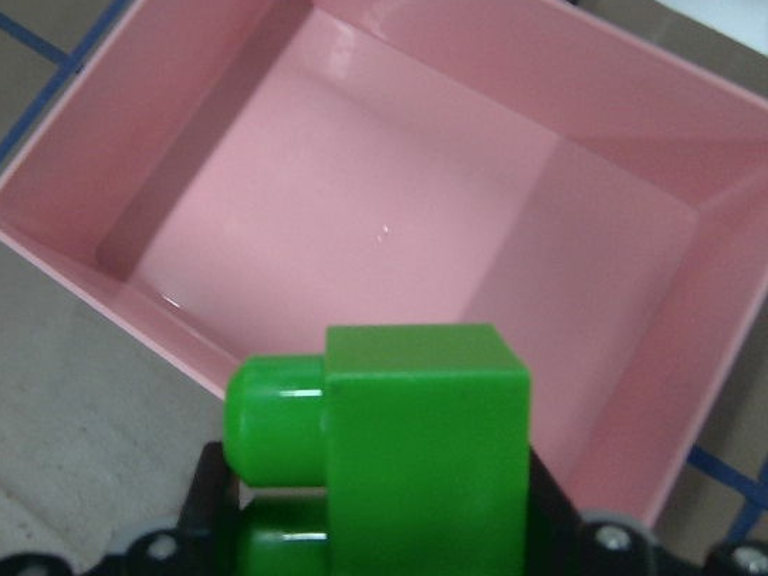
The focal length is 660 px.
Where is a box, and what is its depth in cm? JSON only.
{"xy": [386, 220], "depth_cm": 40.3}
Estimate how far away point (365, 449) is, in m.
0.129
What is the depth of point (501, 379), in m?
0.126
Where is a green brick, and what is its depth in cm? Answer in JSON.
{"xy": [406, 456], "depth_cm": 12.9}
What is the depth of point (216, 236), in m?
0.411
